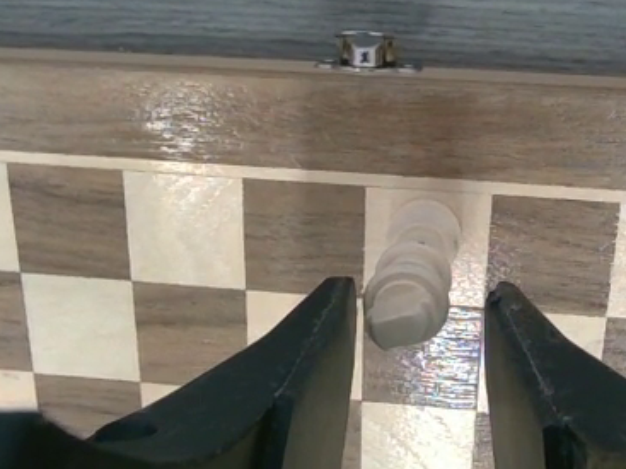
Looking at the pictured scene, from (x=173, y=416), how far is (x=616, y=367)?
134 millimetres

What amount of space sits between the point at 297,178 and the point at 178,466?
0.448ft

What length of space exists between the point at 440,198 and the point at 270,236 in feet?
0.145

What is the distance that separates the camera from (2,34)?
0.215 m

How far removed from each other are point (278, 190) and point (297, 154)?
0.010 metres

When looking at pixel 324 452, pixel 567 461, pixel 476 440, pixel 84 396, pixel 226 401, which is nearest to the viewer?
pixel 567 461

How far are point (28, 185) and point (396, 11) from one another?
104 millimetres

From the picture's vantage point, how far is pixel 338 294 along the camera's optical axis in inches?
5.21

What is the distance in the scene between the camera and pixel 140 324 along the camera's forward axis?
20.6 centimetres

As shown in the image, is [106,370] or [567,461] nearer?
[567,461]

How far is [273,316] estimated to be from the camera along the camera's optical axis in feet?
0.643

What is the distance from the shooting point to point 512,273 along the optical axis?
17.8cm

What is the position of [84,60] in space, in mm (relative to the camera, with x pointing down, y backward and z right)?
(-43, -188, -54)

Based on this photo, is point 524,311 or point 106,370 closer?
point 524,311

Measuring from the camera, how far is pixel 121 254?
0.657 feet

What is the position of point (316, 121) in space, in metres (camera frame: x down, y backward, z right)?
(-0.027, -0.177, 0.001)

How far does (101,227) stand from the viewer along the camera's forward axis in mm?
199

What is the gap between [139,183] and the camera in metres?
0.192

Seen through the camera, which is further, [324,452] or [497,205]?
[497,205]

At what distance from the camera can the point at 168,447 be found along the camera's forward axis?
2.77 inches

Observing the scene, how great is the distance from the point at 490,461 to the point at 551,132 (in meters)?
0.091

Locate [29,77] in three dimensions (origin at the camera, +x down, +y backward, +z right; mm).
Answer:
(-38, -190, -67)

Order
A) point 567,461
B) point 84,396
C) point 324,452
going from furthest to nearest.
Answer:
point 84,396
point 324,452
point 567,461
